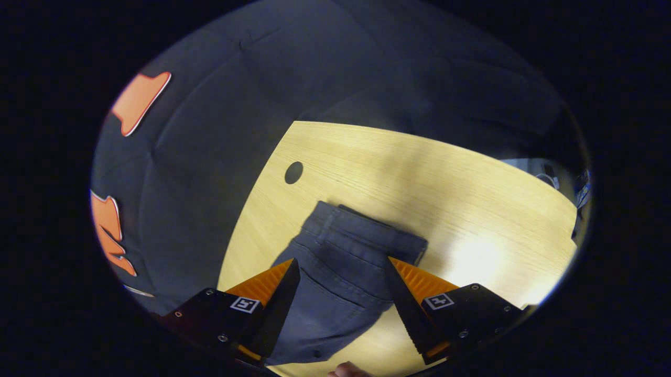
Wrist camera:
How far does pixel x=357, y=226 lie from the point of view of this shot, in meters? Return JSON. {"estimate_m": 0.209}
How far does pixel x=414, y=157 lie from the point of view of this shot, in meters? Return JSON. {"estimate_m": 0.211}
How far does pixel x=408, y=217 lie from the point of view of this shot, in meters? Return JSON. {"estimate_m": 0.190}
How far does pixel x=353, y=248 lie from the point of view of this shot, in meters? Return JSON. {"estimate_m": 0.198}
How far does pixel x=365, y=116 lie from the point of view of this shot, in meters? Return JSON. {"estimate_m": 0.557}
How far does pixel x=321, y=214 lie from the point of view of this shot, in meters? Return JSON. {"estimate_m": 0.246}
